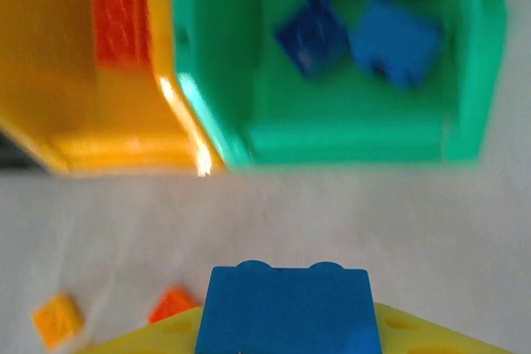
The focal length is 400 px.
By how much should the gripper move forward to bring its tips level with the blue brick @ (313, 37)?
5.6 in
By how much should the gripper move forward to bring its tips level with the yellow-orange bin @ (82, 116)?
7.0 in
From this vantage point, how far off is the blue lego @ (289, 347)?
2.7 in
Sideways adjustment for the blue brick @ (313, 37)?
Right by 0.6 in
In the gripper's own coordinates, how far up or down is the blue brick @ (313, 37) from its approach axis?
Up by 1.9 in
